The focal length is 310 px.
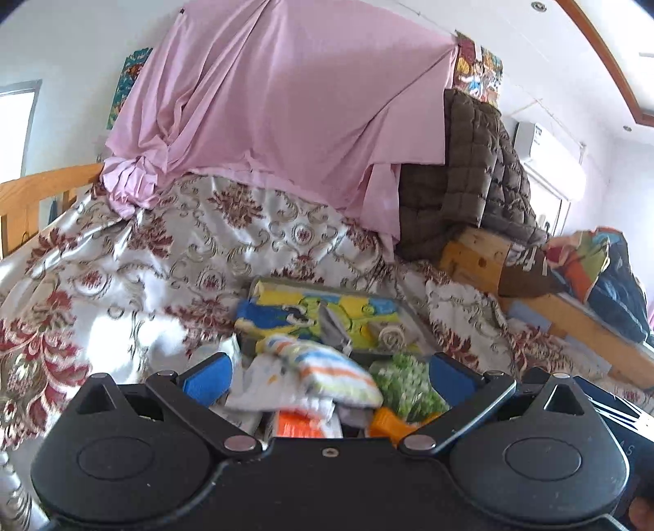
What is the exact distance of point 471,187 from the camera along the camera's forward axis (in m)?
0.837

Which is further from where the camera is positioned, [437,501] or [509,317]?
[509,317]

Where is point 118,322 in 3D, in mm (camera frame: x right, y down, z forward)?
(-252, 48, 298)

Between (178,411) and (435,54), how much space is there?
1674 millimetres

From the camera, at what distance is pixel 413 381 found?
0.425 metres

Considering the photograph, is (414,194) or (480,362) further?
(414,194)

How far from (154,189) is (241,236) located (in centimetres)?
37.9

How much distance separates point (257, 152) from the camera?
1040mm

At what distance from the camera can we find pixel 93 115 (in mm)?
852

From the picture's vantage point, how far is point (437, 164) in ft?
3.022

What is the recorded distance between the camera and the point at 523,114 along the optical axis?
4.777 ft

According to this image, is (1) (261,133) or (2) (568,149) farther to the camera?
(2) (568,149)

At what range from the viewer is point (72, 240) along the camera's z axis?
387mm

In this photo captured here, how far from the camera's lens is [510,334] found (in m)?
0.543

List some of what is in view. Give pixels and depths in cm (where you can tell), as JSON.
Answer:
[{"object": "floral bedspread", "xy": [164, 262], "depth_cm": 58.6}, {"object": "beige roll", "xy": [390, 335], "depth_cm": 52.4}, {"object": "wooden box", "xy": [474, 255], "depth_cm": 85.1}, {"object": "wooden bed rail", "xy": [37, 192]}, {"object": "tray", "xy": [266, 288], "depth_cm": 67.0}, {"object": "striped rolled cloth", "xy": [323, 366], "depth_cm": 34.1}]

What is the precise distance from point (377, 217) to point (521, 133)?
1.303 m

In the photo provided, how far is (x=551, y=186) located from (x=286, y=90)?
1864 millimetres

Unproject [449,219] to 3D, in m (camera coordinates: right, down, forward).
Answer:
(0.364, -0.191, 0.875)
